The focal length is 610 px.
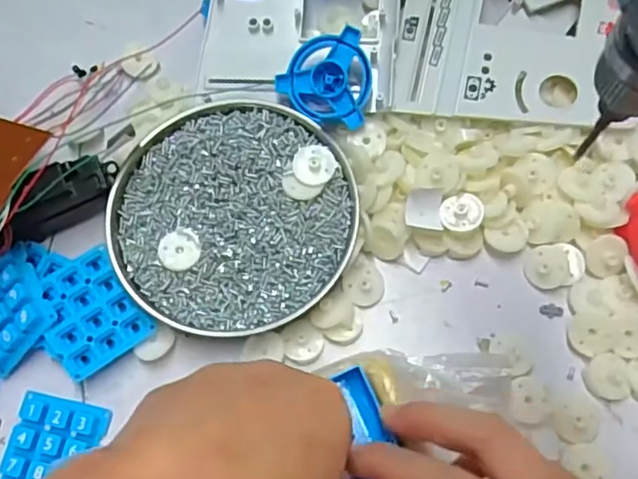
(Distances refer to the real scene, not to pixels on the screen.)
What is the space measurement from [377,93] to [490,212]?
0.095 meters

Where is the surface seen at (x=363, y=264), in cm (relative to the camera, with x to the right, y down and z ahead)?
(2.5, 1.4, 34.0)

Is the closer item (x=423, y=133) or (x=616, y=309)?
(x=616, y=309)

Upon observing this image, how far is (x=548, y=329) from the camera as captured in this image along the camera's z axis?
325 millimetres

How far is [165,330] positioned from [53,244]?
0.091 m

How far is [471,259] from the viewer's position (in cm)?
34.0

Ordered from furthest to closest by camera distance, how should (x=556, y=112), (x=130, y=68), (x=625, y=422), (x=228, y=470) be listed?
(x=130, y=68) → (x=556, y=112) → (x=625, y=422) → (x=228, y=470)

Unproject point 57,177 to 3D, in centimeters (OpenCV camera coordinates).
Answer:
(-14.3, -3.4, 33.2)

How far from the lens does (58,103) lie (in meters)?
0.372

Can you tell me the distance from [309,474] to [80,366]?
7.25 inches

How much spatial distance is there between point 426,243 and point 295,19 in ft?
0.520

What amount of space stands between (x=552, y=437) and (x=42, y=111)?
33.8cm

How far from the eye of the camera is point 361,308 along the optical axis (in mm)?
334

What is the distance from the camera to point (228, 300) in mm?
333

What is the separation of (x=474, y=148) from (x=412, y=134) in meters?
0.037

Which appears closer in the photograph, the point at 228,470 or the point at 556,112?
the point at 228,470

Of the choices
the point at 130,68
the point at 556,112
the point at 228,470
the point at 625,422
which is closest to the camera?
the point at 228,470

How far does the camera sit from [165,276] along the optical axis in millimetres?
334

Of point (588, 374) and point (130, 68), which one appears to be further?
point (130, 68)

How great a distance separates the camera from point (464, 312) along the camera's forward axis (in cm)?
33.2

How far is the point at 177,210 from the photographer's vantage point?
1.149 ft

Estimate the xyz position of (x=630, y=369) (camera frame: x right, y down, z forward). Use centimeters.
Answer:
(16.0, 6.7, 31.1)

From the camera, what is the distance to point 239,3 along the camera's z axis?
37.8cm
